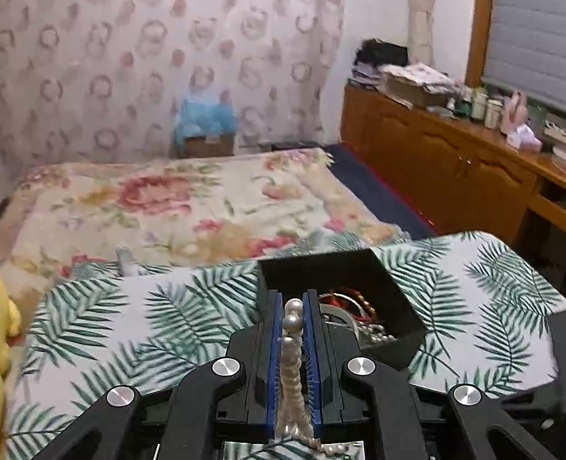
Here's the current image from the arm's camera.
Of the point at 393,67 and the point at 81,213, the one farther from the camera is the point at 393,67.
The point at 112,443 is at a depth of 5.1 cm.
The camera sees the point at 263,211 at a depth of 109.5 cm.
The camera is separated from the point at 45,220 by 87.0 cm.
Of the point at 301,65 and the point at 348,422, the camera is closer to the point at 348,422.
